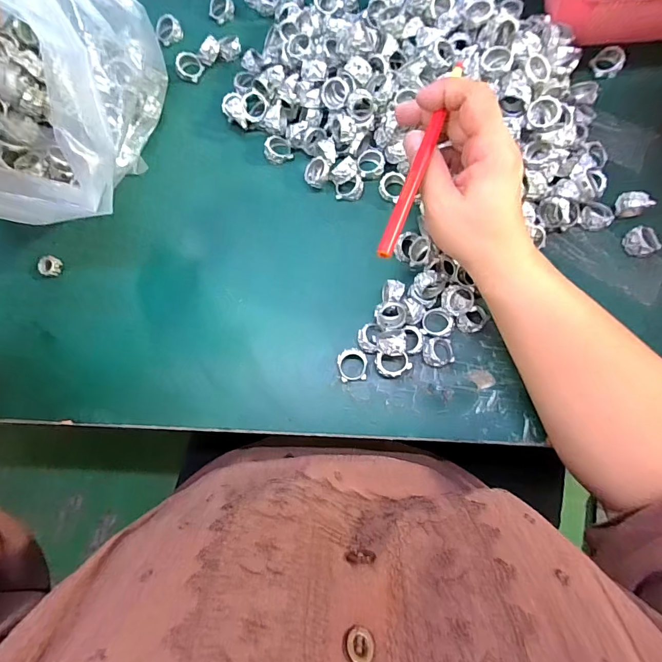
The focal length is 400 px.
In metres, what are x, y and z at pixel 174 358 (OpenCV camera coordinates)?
(-0.130, 0.023, 0.329)

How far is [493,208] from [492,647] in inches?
8.54

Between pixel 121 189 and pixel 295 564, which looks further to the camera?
pixel 121 189

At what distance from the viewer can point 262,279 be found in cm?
33.7

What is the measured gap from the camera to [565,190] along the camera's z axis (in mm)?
322

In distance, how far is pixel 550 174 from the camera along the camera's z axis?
0.318 m

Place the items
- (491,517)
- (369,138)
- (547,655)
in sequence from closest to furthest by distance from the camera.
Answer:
(547,655) → (491,517) → (369,138)

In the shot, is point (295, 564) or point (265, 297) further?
point (265, 297)

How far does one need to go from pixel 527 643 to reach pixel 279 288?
0.879 ft

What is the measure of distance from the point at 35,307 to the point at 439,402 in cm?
35.2

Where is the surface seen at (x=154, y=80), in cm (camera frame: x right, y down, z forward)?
(-16.1, -22.8, 36.2)

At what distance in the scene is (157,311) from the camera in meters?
0.340

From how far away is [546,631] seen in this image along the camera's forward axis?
0.157 meters

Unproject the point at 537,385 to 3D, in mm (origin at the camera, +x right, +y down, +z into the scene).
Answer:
(143, 38, 274)

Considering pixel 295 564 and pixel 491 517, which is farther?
pixel 491 517

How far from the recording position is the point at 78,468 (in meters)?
1.008

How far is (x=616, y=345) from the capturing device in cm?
25.2

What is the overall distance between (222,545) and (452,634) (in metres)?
0.102

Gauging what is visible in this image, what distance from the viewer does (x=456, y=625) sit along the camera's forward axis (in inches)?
6.34

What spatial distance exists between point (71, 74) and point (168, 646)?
12.22 inches

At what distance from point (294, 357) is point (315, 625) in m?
0.193

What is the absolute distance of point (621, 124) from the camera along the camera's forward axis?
1.166 feet

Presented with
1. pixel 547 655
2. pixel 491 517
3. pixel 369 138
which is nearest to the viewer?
pixel 547 655
